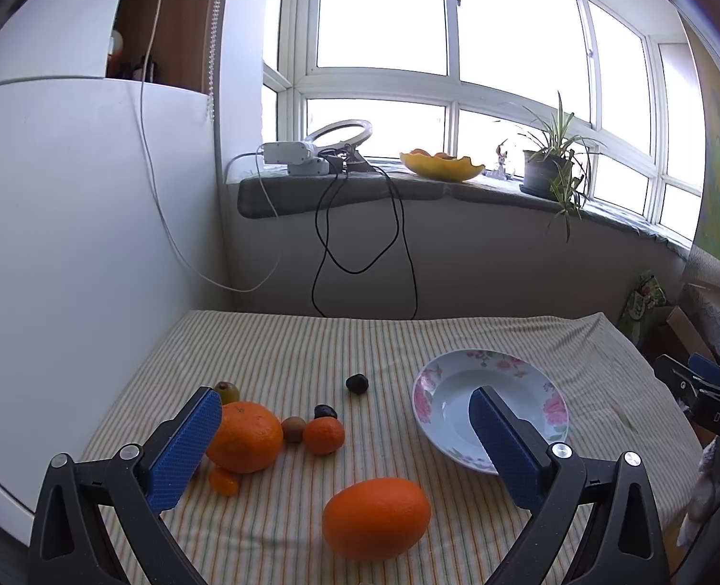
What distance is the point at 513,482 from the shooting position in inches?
2.60

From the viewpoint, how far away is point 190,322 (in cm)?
41.8

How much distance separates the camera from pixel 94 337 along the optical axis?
233 millimetres

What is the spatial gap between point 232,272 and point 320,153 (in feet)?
1.118

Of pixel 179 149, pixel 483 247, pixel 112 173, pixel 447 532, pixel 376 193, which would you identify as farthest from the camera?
pixel 483 247

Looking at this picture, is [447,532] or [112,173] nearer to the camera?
[447,532]

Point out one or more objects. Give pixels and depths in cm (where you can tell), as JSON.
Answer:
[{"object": "tiny orange fruit", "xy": [224, 483], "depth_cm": 18.8}, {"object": "kiwi", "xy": [293, 428], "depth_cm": 25.3}, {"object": "small mandarin", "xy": [323, 435], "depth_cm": 23.3}, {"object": "green-brown fruit", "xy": [228, 392], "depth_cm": 27.9}, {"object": "white panel", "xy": [65, 225]}]

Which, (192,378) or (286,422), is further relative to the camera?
(192,378)

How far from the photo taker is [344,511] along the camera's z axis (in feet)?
0.483

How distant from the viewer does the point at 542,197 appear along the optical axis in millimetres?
583

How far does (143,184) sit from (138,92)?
0.463 ft

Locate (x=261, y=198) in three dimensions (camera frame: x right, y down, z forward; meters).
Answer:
(-0.199, -0.194, 0.553)

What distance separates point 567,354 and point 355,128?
0.952m

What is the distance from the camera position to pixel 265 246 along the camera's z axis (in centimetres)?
59.6

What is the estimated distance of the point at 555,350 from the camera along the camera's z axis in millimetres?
383

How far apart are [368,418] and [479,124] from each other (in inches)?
54.39

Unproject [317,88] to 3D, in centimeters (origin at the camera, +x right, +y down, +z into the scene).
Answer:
(-17.5, -90.4, 106.1)

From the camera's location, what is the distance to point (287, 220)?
0.572m
